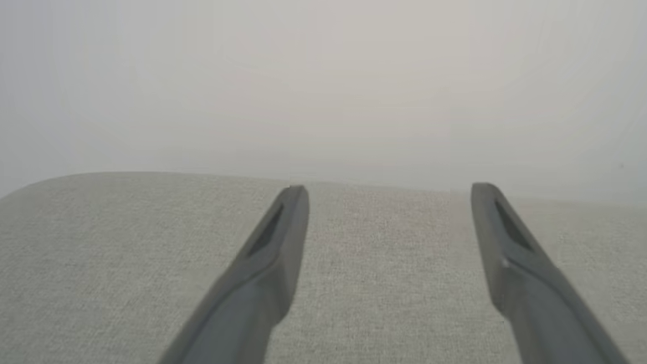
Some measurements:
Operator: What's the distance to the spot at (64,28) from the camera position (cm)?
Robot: 62
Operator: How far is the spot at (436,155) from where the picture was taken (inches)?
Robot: 25
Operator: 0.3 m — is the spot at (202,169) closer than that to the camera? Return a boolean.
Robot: false
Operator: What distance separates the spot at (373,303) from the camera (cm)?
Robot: 28
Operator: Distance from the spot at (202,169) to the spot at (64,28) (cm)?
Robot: 28
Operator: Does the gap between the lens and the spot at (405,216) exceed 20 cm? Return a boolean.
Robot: true
